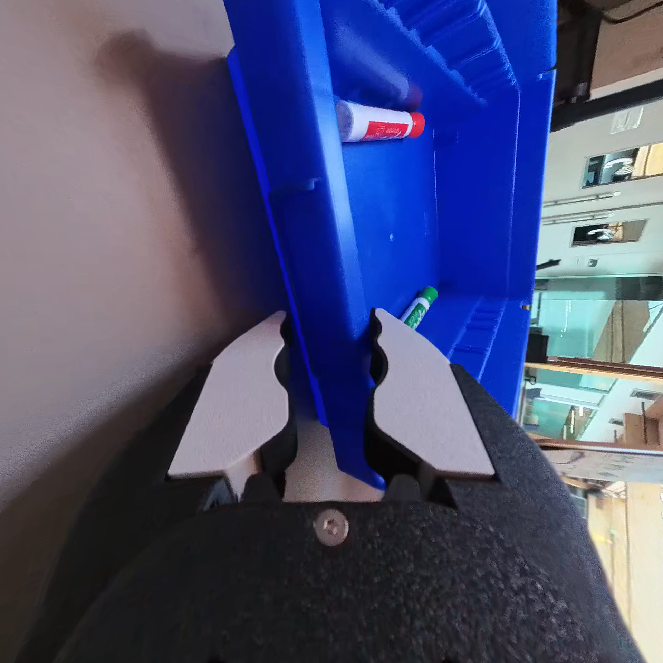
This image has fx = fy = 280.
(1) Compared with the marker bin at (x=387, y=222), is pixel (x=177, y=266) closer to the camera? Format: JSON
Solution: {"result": true}
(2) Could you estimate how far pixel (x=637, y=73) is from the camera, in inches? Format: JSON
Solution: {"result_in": 113}
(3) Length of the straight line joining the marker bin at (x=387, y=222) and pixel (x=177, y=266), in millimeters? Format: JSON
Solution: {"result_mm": 176}
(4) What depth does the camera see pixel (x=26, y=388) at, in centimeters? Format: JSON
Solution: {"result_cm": 7}
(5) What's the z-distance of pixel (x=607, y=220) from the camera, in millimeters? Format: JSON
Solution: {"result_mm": 4149}
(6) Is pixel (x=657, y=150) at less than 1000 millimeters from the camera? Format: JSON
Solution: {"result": false}
